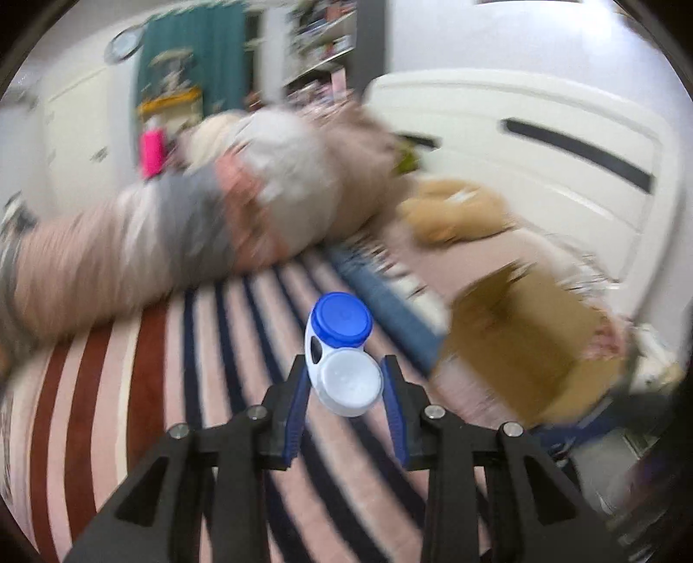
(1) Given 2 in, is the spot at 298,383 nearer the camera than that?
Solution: no
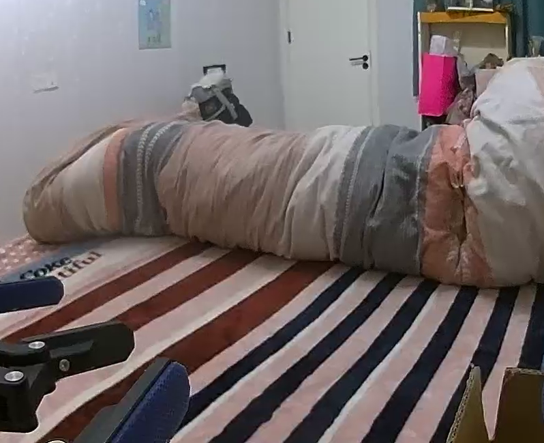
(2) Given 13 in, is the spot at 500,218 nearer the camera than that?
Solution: no
